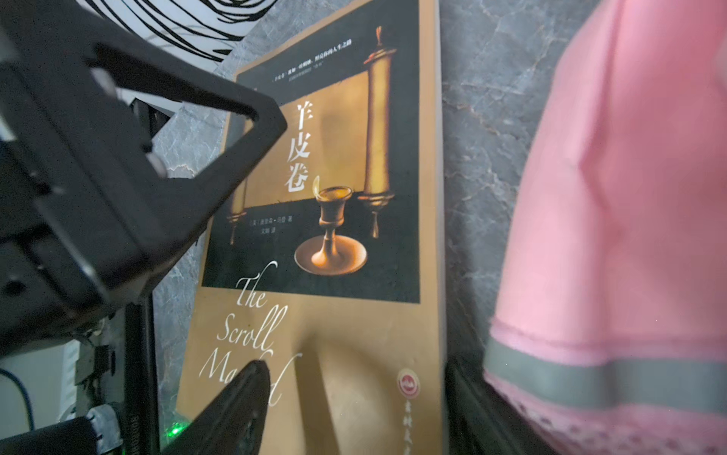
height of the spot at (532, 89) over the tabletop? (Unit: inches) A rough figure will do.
0
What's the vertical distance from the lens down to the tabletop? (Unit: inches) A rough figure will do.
4
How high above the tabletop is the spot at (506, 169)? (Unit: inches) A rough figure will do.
0
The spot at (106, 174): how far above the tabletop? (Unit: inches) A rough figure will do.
4
